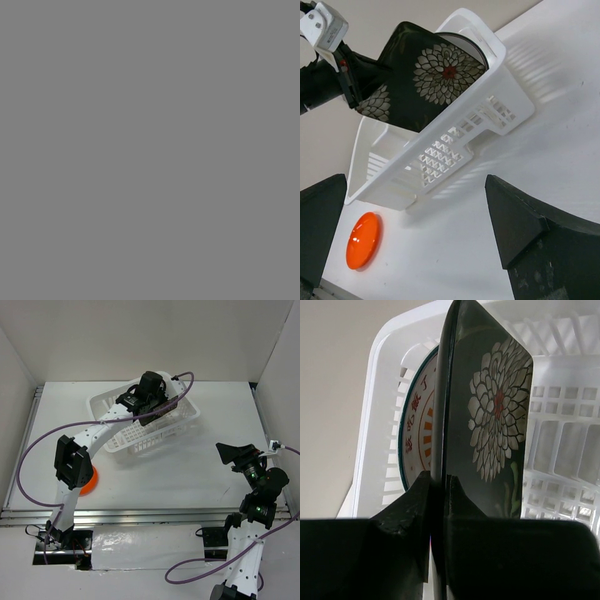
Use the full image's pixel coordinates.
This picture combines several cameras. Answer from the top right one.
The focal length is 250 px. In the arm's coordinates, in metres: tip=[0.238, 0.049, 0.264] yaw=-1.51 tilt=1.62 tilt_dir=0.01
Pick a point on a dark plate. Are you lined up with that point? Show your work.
Dark plate: pixel (431, 74)
Going straight down, the gripper lands at: (587, 273)
Error right in the image ≈ -0.070 m
Error up in the image ≈ 0.321 m
Image right, in the arm's axes = (cos(yaw), sin(yaw)) = (cos(-1.51), sin(-1.51)) = (0.061, -0.998)
Image up, in the arm's axes = (-sin(yaw), cos(yaw)) = (0.998, 0.061)
Move = error right × image right + error up × image up = -0.070 × (0.061, -0.998) + 0.321 × (0.998, 0.061) = (0.316, 0.089) m
Goal = tip + move = (0.238, 0.049) + (0.316, 0.089) = (0.554, 0.138) m
Distance to move = √(0.316² + 0.089²) = 0.328 m
Lined up (within 0.02 m)? 0.328 ≥ 0.02, so no
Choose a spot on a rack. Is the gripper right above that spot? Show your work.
Rack: pixel (460, 155)
Going straight down, the gripper lands at: (587, 273)
Error right in the image ≈ -0.121 m
Error up in the image ≈ 0.232 m
Image right, in the arm's axes = (cos(yaw), sin(yaw)) = (cos(-1.51), sin(-1.51)) = (0.061, -0.998)
Image up, in the arm's axes = (-sin(yaw), cos(yaw)) = (0.998, 0.061)
Move = error right × image right + error up × image up = -0.121 × (0.061, -0.998) + 0.232 × (0.998, 0.061) = (0.224, 0.135) m
Goal = tip + move = (0.238, 0.049) + (0.224, 0.135) = (0.462, 0.184) m
Distance to move = √(0.224² + 0.135²) = 0.262 m
Lined up (within 0.02 m)? 0.262 ≥ 0.02, so no
